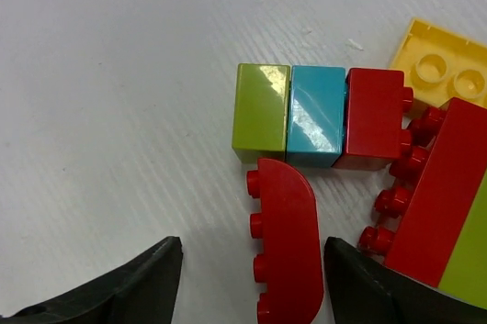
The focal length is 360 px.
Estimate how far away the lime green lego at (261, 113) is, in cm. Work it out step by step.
Physical size ≈ 1.8 cm
Edge pixels: (234, 112), (287, 115)
Size in the image = √((287 − 234)² + (115 − 112)²) = 53 px
Depth = focal length × physical size ÷ size in the image = 360 × 1.8 ÷ 53 = 12.2 cm
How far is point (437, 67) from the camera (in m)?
0.148
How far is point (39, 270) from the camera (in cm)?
16.0
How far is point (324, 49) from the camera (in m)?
0.159
